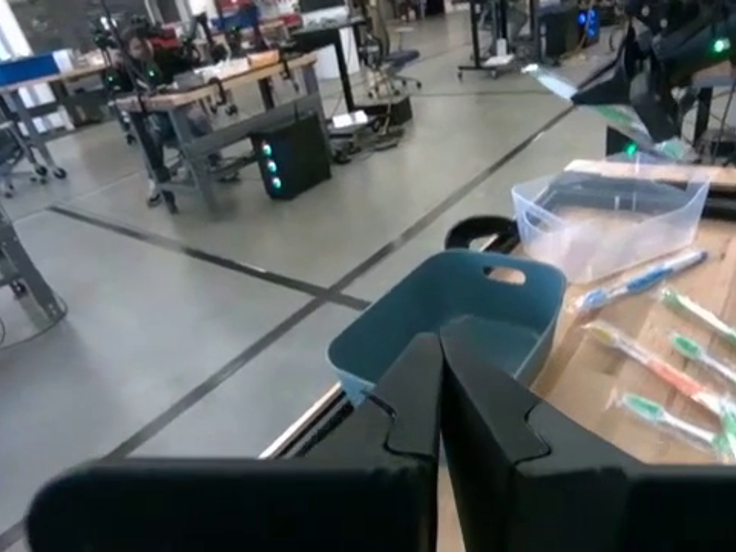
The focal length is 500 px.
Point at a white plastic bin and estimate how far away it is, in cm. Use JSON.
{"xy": [591, 212], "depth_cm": 70.7}
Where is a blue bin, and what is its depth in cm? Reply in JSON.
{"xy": [502, 313], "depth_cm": 51.3}
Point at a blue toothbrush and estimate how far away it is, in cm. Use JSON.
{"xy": [692, 258], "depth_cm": 55.3}
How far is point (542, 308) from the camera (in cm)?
47.7
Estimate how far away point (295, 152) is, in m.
3.580
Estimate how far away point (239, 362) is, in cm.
200.4
